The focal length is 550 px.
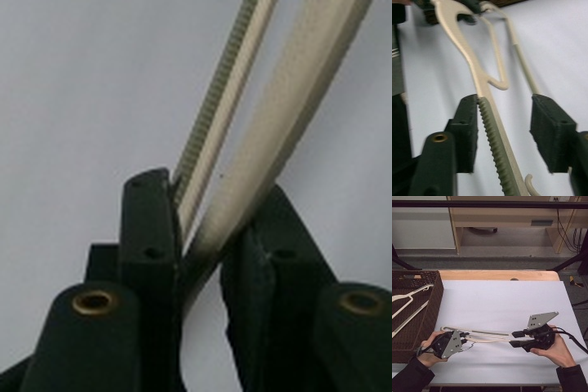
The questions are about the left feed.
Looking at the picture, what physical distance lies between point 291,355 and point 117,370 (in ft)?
0.101

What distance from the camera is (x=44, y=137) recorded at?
29.0 cm

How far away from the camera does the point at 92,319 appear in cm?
6.9

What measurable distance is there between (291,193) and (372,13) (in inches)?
3.31

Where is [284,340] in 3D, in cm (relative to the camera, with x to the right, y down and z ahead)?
(1.2, 2.1, 8.1)

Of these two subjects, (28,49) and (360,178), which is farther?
(28,49)

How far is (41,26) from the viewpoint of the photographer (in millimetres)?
341

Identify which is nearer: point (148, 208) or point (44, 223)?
point (148, 208)

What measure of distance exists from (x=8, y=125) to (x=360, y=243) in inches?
8.26

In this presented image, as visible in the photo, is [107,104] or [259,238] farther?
[107,104]

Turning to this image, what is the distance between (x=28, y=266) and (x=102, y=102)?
92 mm

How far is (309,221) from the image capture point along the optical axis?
20.1 cm

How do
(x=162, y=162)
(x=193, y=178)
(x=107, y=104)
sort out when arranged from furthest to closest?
1. (x=107, y=104)
2. (x=162, y=162)
3. (x=193, y=178)

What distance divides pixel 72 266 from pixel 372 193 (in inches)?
5.02

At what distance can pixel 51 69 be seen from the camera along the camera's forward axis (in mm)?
314

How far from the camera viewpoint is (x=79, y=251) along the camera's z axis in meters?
0.242

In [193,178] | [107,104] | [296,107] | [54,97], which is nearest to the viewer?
[296,107]

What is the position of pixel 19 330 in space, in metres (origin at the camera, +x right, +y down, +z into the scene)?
(-0.078, 0.059, 0.237)

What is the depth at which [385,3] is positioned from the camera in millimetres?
229

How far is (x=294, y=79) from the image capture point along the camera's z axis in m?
0.078

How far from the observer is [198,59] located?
0.866 feet

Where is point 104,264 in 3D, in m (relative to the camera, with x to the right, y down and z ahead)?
(-0.015, 0.011, 0.089)
